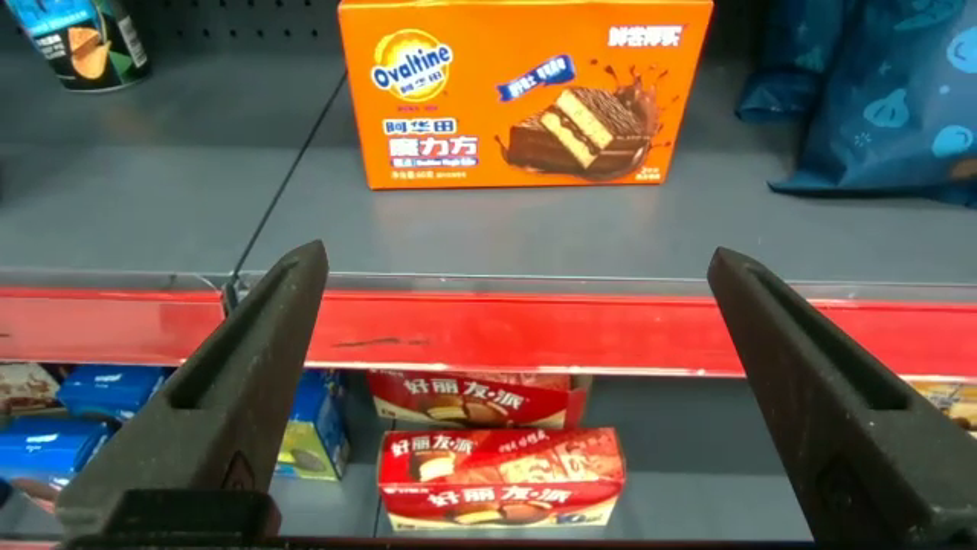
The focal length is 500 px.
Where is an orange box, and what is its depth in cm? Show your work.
Location: (525, 92)
Edge pixels: (353, 94), (687, 94)
Size in pixels = 687 - 353 = 334 px
True size ≈ 17.0 cm
Distance = focal length · true size / size in pixels = 500 · 17.0 / 334 = 25.4 cm
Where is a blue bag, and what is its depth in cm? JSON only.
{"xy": [870, 84], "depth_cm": 25.3}
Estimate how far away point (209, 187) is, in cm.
29.9
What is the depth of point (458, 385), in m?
0.56
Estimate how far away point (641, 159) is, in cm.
27.9
